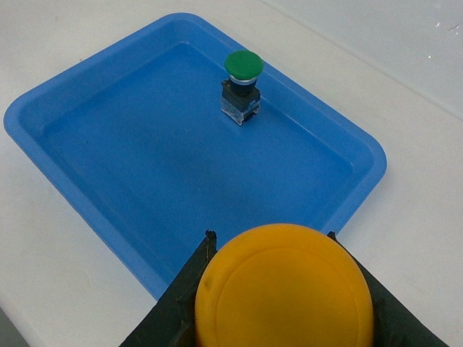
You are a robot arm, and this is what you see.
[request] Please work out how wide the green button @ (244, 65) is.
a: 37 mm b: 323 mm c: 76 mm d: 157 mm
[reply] a
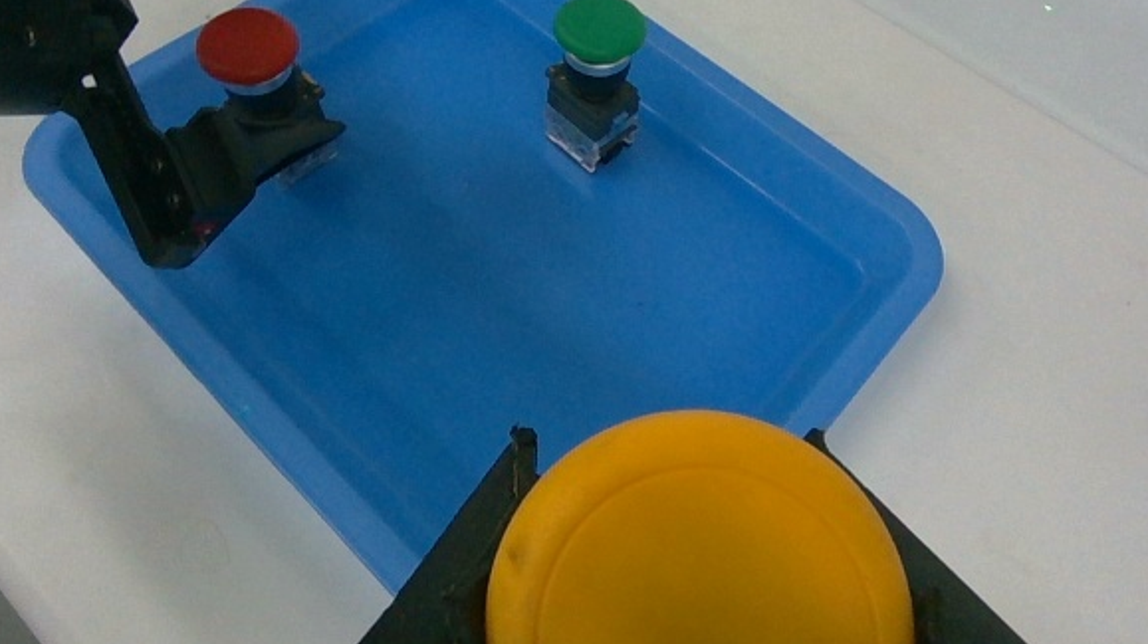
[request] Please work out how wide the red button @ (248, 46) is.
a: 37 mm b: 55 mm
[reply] a
